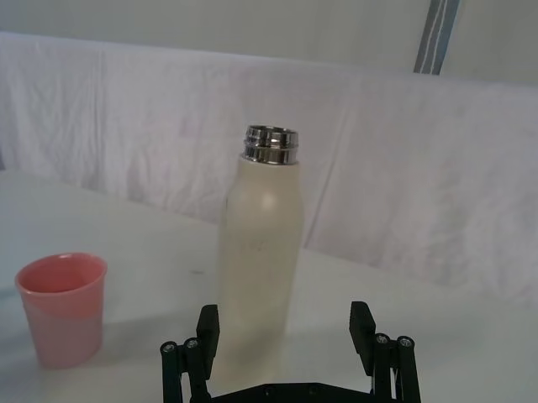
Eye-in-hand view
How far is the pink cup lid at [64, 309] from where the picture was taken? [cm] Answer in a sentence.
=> Along the camera's viewing axis, the pink cup lid at [64, 309] is 26.4 cm out.
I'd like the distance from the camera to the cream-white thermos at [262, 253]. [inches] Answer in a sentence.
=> The cream-white thermos at [262, 253] lies at roughly 9.3 in from the camera.
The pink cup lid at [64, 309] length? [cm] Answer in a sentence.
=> The physical length of the pink cup lid at [64, 309] comes to roughly 10.0 cm.
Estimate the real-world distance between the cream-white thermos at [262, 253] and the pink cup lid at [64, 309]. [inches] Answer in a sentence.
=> Going straight from the cream-white thermos at [262, 253] to the pink cup lid at [64, 309] covers 6.7 in.
